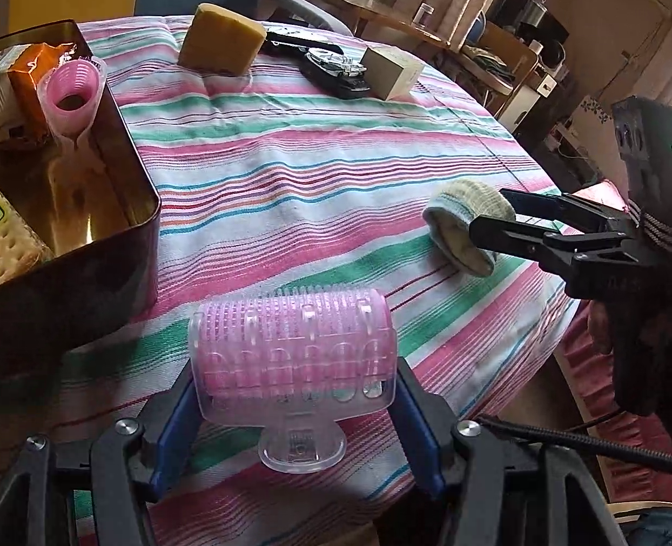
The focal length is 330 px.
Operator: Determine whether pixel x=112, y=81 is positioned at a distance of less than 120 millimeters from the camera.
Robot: no
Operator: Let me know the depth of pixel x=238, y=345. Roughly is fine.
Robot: Approximately 4 inches.
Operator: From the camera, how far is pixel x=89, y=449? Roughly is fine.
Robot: 2 inches or so.
